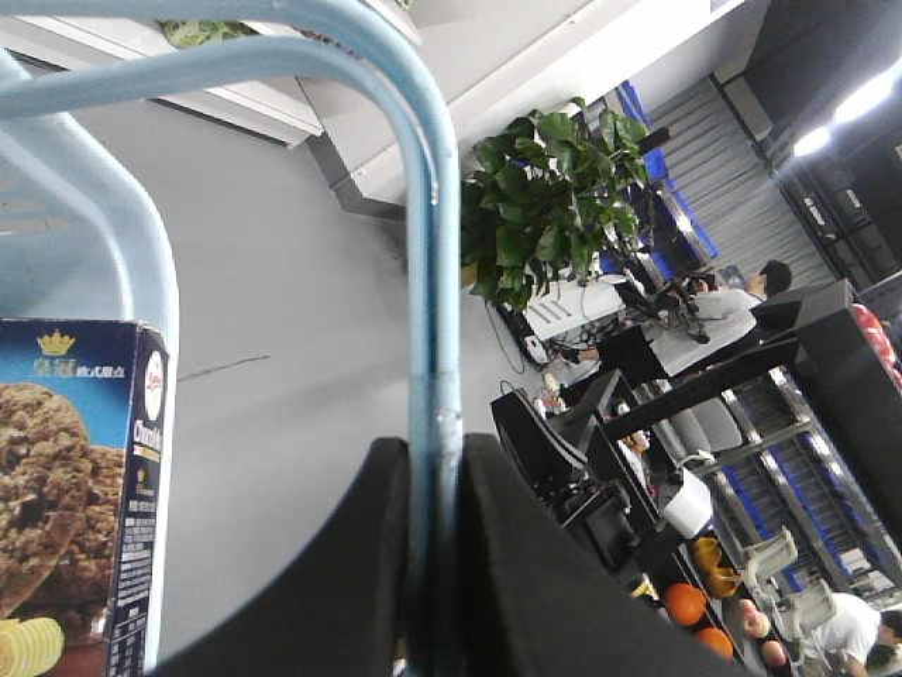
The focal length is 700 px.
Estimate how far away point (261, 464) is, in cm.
174.5
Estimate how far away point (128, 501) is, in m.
0.225
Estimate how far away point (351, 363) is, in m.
2.426
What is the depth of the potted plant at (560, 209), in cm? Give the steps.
Actual size: about 74.7 cm
Edge pixels: (514, 120), (590, 265)
Size in pixels = sqrt((590 - 514)^2 + (265 - 120)^2) = 164 px
Distance from the camera = focal length * actual size / size in pixels = 700 * 74.7 / 164 = 318.8 cm
